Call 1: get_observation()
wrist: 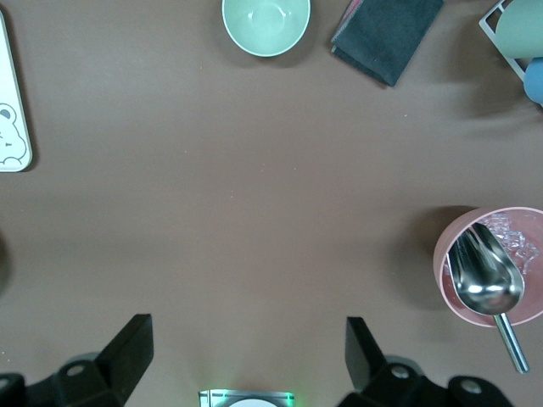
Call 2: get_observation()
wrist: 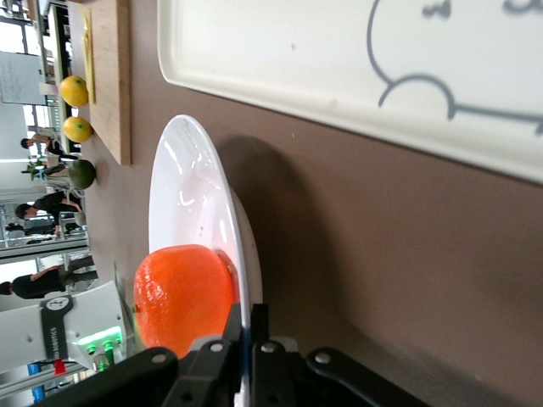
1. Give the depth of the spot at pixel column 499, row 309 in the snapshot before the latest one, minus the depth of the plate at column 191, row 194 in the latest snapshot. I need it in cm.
24.0
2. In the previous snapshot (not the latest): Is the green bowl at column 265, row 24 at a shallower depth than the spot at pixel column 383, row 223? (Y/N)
Y
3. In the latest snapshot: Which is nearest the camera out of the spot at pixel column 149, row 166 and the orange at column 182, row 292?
orange at column 182, row 292
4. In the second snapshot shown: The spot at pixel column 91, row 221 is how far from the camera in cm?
109.2
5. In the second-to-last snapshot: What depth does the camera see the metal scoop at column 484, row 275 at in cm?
51.1
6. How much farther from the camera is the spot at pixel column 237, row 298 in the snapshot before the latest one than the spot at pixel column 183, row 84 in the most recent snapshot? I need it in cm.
33.8
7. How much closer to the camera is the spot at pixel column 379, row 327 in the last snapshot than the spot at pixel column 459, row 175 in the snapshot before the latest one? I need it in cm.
39.9
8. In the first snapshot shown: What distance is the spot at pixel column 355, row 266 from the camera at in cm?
59.0
